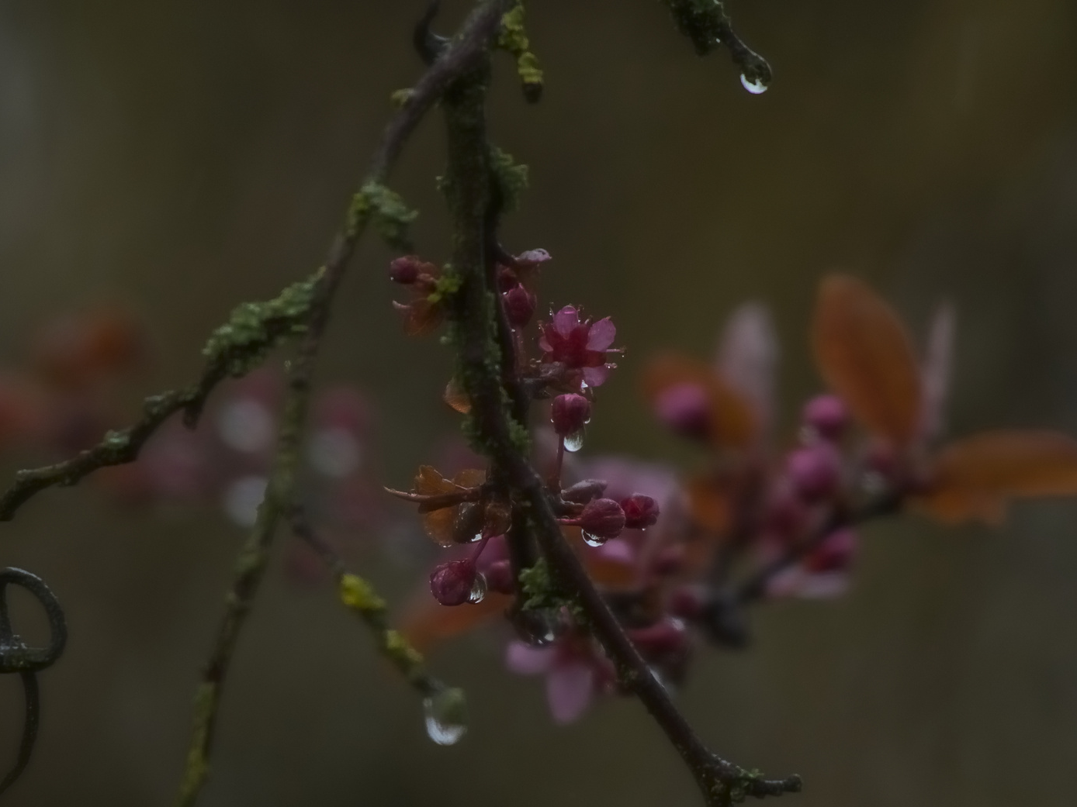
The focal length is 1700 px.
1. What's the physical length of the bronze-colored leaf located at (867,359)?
Roughly 3.1cm
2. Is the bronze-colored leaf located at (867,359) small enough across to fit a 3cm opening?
Yep
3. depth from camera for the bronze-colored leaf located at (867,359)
Roughly 28.5cm
